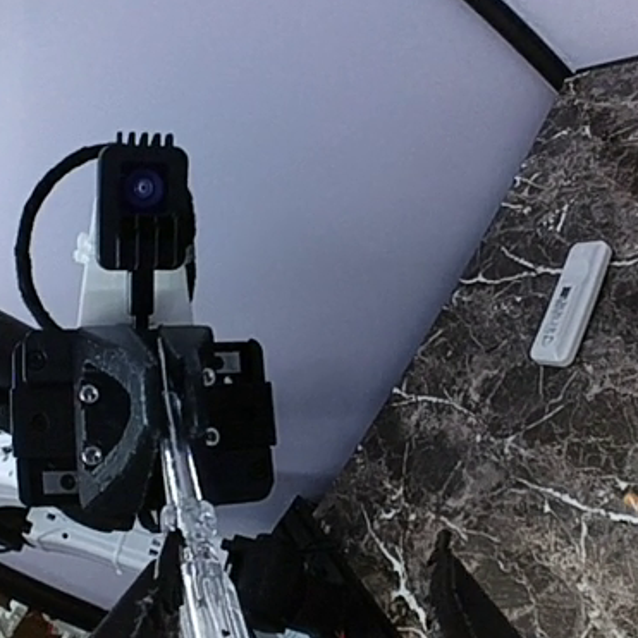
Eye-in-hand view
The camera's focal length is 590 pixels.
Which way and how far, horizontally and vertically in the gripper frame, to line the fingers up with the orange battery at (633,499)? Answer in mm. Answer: right by 239 mm, down by 205 mm
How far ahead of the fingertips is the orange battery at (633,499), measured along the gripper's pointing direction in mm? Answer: 195 mm
